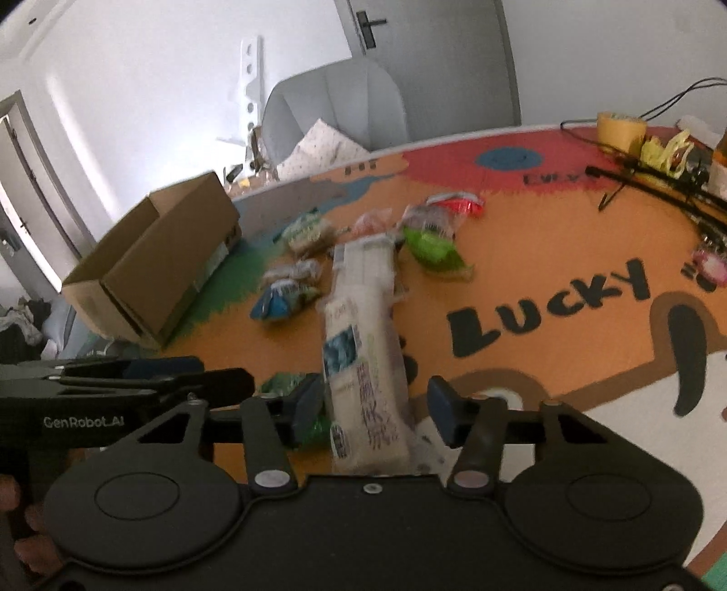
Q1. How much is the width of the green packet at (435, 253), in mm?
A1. 28 mm

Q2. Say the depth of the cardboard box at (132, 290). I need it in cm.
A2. 25.8 cm

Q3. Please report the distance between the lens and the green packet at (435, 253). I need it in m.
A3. 0.245 m

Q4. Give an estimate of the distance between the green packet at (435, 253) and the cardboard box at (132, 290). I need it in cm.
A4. 27.0 cm

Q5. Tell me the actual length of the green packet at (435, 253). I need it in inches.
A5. 2.4 in

